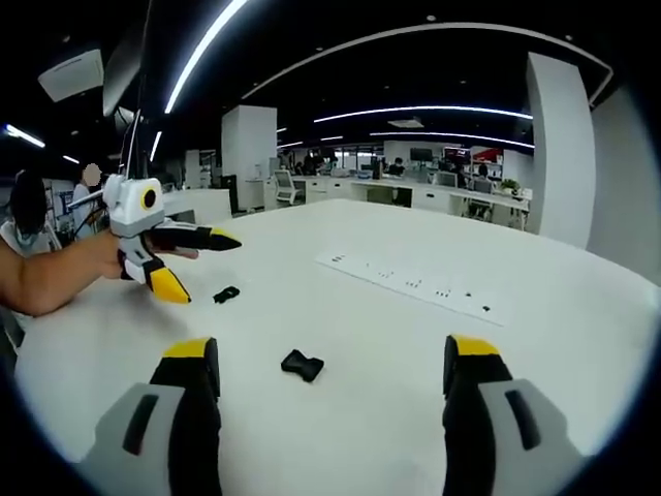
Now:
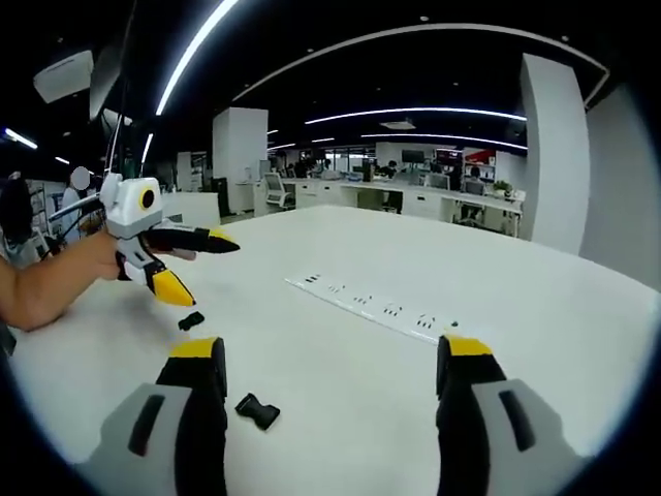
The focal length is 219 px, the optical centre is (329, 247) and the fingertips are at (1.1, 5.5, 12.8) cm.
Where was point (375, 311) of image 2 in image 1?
[397, 283]
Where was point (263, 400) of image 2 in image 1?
[307, 355]
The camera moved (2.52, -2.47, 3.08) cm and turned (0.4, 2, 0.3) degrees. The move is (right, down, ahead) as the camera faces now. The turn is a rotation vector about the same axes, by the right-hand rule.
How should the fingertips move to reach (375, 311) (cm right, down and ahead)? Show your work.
Same point in image 1: (397, 283)
Lens distortion: small
With the camera's turn undone = (397, 283) rotated by (-0.4, -2, -0.3) degrees = (389, 284)
Parallax in y = 284 − 311 = -27 px
Pixels from centre = 284 − 247 = 37 px
Depth = (focal length × move down − pixels from centre × move ahead) / parallax = (219 × (-2.47) − 37 × 3.08) / (-27) = (-540.93 − 113.96) / (-27) = -654.89 / (-27) = 24.3 cm
Right of the camera ≈ 5.4 cm
Down from the camera ≈ 7.5 cm
Offset = (right, down, depth) − fingertips = (5.4, 7.5, 24.3) − (1.1, 5.5, 12.8) = (4.3, 2.0, 11.5) cm
Is that point where the fingertips would close? no
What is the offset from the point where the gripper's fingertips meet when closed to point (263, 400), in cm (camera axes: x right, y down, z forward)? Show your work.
Same point in image 1: (307, 355)
Lens distortion: too large to triangulate
Depth by eye ≈ 12.8 cm
Right of the camera ≈ -4.9 cm
Down from the camera ≈ 11.4 cm
Offset = (right, down, depth) − fingertips = (-4.9, 11.4, 12.8) − (1.1, 5.5, 12.8) = (-6.0, 5.9, 0.0) cm
Is that point where the fingertips would close? no
